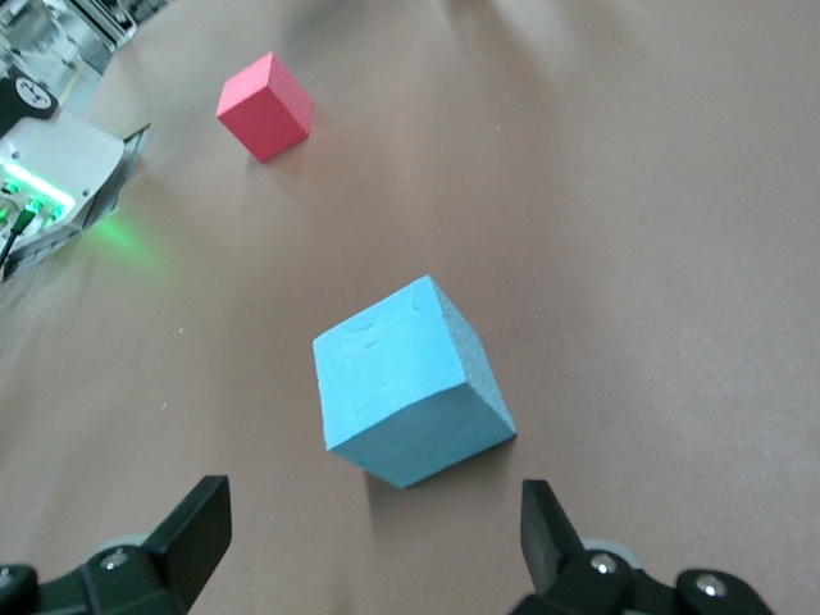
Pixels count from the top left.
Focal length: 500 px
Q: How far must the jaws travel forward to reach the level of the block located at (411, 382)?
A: The forward distance from the fingertips along the gripper's pointing direction to the block located at (411, 382) is 3.0 cm.
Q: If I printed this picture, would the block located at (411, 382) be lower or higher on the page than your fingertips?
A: In the picture, the block located at (411, 382) appears higher than the fingertips.
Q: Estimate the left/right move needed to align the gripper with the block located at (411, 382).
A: Compared with the fingertips, the block located at (411, 382) sits off to the side by 1.1 cm right.
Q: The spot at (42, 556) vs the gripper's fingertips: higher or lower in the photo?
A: In the photo, the spot at (42, 556) appears lower than the gripper's fingertips.
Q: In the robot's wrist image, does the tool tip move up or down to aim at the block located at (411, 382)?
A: As shown by the wrist cam, the gripper reaches the block located at (411, 382) in aim by moving up.
